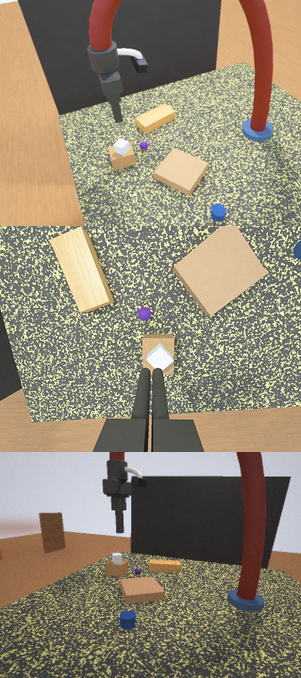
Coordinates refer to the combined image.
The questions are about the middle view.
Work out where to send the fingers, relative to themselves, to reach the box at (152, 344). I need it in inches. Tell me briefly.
The fingertips need to go 0.0 in to the right, 0.4 in up and 4.1 in forward.
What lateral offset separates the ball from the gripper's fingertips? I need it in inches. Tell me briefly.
0.6 in to the left, more or less.
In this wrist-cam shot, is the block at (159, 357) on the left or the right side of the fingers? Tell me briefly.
Easy: right.
